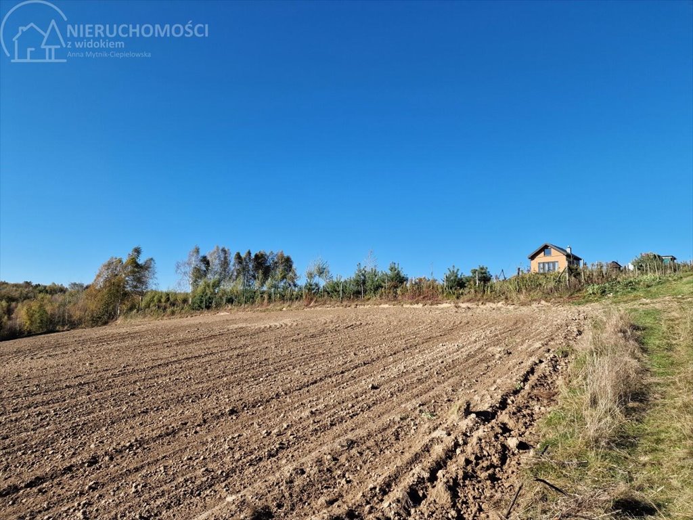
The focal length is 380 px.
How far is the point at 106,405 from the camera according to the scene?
15.7ft

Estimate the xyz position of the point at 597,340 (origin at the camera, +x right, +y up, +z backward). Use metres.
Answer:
(4.07, -1.31, -6.18)

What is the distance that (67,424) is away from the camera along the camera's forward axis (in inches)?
165

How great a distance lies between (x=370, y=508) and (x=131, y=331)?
49.3 ft

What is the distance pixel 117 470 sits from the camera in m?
3.12

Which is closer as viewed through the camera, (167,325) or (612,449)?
(612,449)

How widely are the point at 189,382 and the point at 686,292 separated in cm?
1397

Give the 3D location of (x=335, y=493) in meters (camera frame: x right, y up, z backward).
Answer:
(-0.08, -1.67, -2.71)

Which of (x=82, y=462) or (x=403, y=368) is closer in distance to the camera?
(x=82, y=462)

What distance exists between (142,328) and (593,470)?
57.7 feet

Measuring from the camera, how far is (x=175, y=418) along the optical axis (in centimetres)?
425

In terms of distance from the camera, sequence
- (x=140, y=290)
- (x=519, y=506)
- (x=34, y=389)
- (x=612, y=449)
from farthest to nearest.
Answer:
(x=140, y=290) > (x=34, y=389) > (x=612, y=449) > (x=519, y=506)

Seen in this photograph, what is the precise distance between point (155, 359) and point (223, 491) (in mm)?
5797

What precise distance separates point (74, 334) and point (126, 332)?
4595 millimetres

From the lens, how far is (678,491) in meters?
2.54

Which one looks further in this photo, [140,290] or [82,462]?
[140,290]

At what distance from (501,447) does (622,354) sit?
3202 mm

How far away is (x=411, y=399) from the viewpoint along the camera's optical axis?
4602 mm

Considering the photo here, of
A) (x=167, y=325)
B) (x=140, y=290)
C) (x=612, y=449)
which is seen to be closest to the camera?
(x=612, y=449)

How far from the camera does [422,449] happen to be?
329 cm

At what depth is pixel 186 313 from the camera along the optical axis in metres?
29.4

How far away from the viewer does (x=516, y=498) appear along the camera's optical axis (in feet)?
8.66

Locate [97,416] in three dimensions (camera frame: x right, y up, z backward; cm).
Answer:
(-289, -182, -441)
